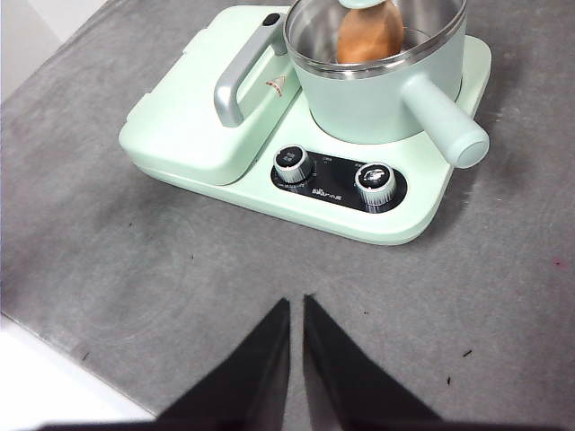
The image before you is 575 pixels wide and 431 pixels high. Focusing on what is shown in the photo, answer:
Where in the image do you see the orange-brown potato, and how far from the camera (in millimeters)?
(368, 35), 353 millimeters

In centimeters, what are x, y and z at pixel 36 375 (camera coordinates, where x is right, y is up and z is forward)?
(-26.8, -16.8, 42.0)

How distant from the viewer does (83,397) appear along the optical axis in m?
0.392

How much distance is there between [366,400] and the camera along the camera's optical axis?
0.071m

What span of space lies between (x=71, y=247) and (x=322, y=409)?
50.5 cm

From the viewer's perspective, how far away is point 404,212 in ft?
1.113

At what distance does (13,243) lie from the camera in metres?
0.544

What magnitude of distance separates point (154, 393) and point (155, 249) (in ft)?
0.523

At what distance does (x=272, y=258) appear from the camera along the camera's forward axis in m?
0.416

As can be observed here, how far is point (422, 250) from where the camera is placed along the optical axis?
374 mm

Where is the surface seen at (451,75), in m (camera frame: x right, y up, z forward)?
(0.135, 0.120, 0.351)

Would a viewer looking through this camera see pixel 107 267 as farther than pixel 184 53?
No

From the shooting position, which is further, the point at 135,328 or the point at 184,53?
the point at 184,53

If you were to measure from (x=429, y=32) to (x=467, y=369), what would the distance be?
292 mm

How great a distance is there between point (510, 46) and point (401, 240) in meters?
0.308

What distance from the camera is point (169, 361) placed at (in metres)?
0.387

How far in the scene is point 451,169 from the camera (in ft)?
1.156

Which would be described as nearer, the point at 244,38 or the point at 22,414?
the point at 22,414

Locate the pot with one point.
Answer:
[378,98]
